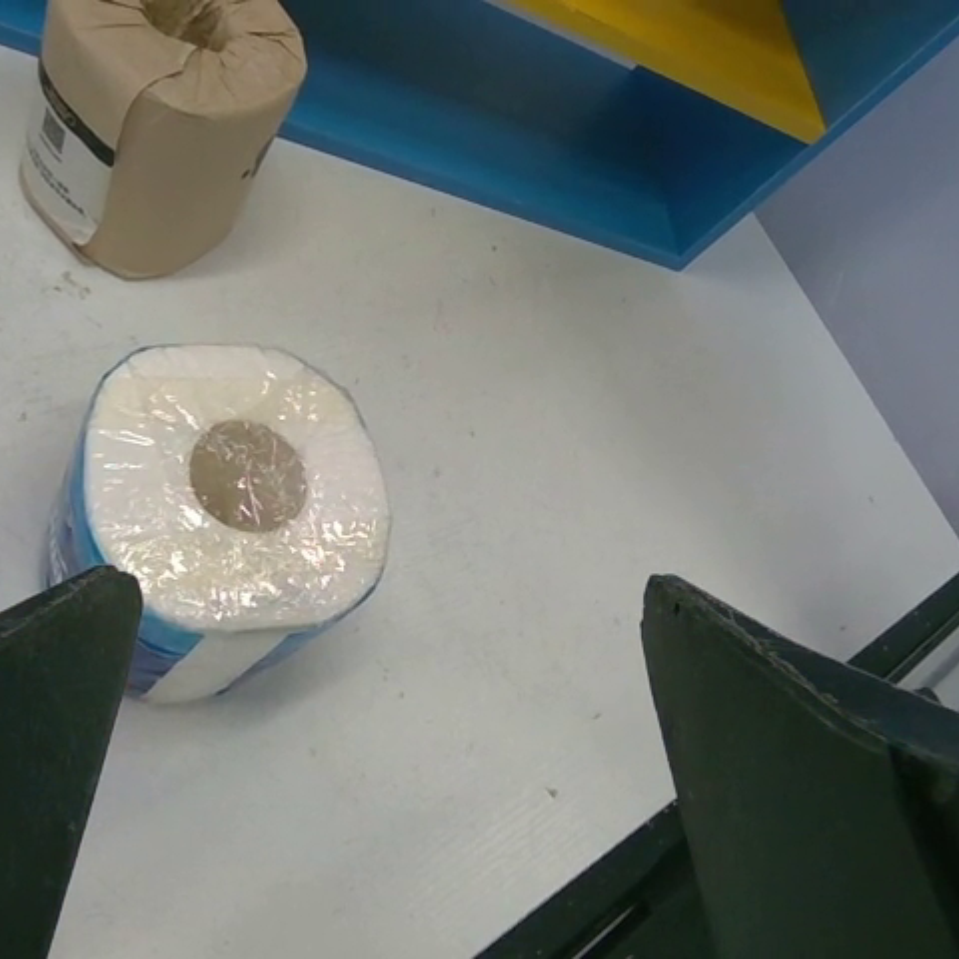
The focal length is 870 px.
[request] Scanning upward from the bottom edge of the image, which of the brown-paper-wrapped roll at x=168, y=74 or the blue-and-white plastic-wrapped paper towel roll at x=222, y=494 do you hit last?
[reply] the brown-paper-wrapped roll
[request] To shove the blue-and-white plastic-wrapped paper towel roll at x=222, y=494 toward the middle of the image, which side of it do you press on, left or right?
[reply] left
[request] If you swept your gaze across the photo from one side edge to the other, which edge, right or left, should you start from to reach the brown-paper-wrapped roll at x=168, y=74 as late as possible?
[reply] right
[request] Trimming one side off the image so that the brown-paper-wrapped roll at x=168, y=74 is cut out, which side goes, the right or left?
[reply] left
